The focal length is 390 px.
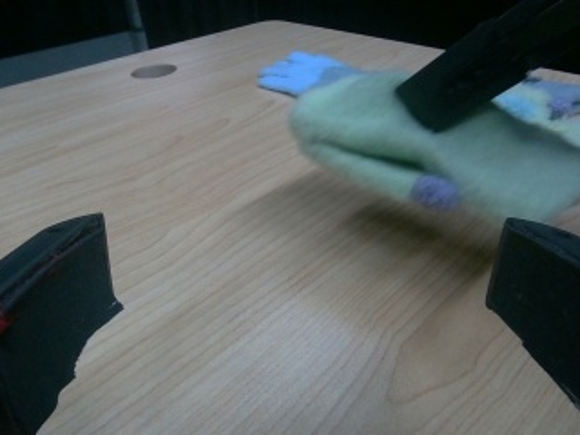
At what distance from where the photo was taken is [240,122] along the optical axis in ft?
1.009

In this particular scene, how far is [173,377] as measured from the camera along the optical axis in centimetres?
13.7

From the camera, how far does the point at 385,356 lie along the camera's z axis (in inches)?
5.69

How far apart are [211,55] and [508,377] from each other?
1.443 ft

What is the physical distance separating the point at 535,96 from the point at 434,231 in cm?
14.3

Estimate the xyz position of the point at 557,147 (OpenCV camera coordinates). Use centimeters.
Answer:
(9.8, -2.6, 15.2)

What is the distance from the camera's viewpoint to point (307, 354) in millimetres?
145

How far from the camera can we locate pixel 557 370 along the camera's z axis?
0.074 m

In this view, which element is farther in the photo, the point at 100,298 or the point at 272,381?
the point at 272,381

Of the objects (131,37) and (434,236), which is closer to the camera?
(434,236)

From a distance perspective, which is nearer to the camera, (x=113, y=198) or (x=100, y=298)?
(x=100, y=298)

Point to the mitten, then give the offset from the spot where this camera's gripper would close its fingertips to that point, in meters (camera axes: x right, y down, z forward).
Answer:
(459,154), offset (0.060, -0.030, 0.033)

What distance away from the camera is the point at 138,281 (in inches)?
6.83

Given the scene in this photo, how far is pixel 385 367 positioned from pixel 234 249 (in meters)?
0.087

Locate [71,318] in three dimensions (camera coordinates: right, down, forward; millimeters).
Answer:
(-43, 20, 75)

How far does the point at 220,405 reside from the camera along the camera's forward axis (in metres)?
0.129

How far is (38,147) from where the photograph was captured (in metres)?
0.283

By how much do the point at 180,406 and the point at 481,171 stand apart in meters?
0.133
